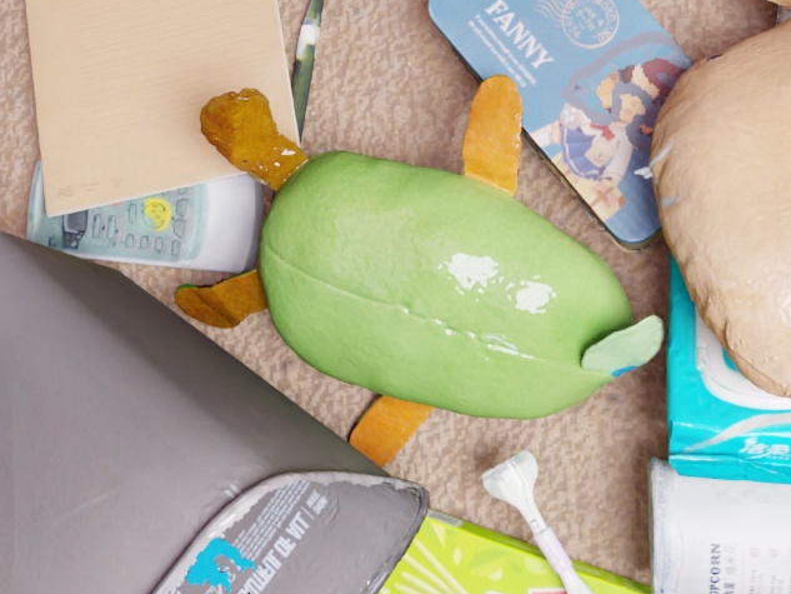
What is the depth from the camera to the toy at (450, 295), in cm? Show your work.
Opposite edges: (191, 317), (658, 317)
Real span across the line of sight ≈ 23.8 cm
Span in pixels = 658 − 191 = 467 px
Focal length ≈ 1150 px
Depth = focal length × real span ÷ span in pixels = 1150 × 23.8 ÷ 467 = 58.6 cm
